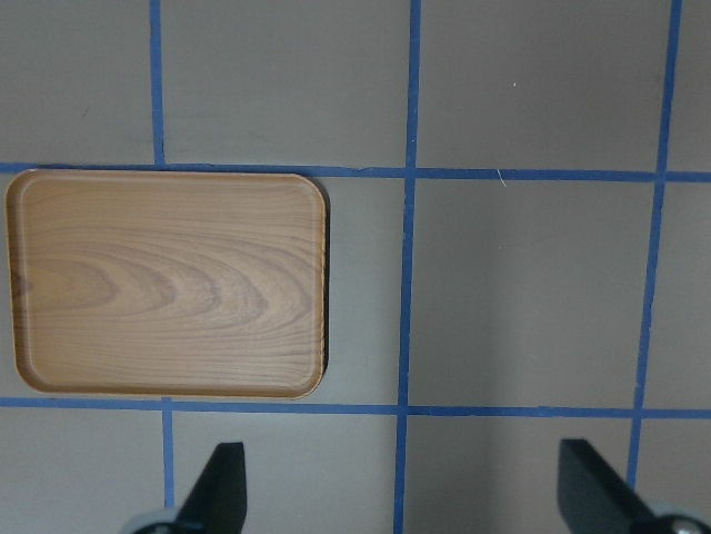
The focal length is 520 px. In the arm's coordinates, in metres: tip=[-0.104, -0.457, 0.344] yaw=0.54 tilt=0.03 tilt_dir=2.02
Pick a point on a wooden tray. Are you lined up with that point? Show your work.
Wooden tray: pixel (159, 283)
Where the gripper would land: (372, 296)
Gap right in the image ≈ -0.213 m
Gap up in the image ≈ 0.018 m
Image right, in the arm's axes = (cos(yaw), sin(yaw)) = (cos(0.54), sin(0.54)) = (0.858, 0.514)
Image up, in the arm's axes = (-sin(yaw), cos(yaw)) = (-0.514, 0.858)
Move = gap right × image right + gap up × image up = -0.213 × (0.858, 0.514) + 0.018 × (-0.514, 0.858) = (-0.192, -0.094) m
Target = tip + move = (-0.104, -0.457) + (-0.192, -0.094) = (-0.296, -0.551) m
Length of the move = √((-0.192)² + (-0.094)²) = 0.214 m
Lined up (within 0.02 m)? 0.214 ≥ 0.02, so no
